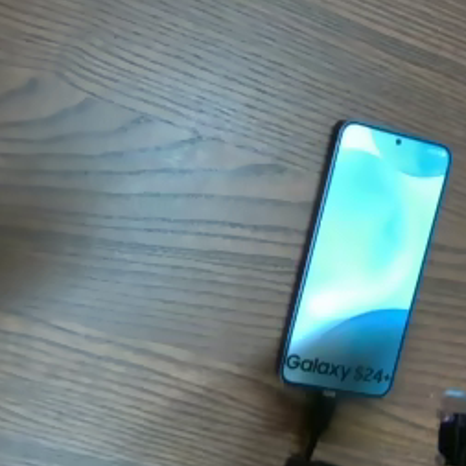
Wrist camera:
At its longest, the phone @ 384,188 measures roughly 6in.
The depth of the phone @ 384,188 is 14in.
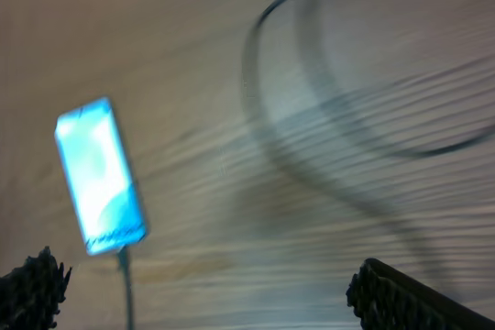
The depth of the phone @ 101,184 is 13in.
